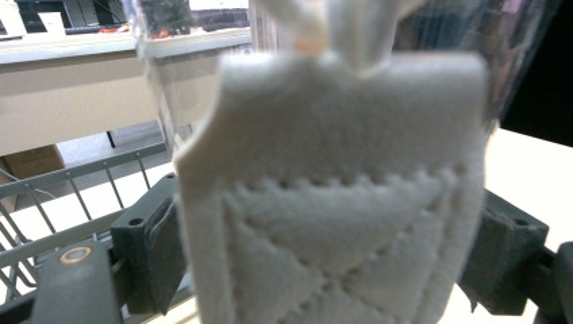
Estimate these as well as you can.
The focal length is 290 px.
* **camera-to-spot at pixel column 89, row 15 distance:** 229 centimeters.
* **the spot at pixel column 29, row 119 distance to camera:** 121 centimeters.
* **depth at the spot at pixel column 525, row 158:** 44 centimeters.
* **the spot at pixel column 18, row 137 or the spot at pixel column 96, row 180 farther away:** The spot at pixel column 96, row 180.
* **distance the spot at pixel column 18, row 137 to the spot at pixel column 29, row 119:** 9 centimeters.
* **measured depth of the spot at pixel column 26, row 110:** 120 centimeters.
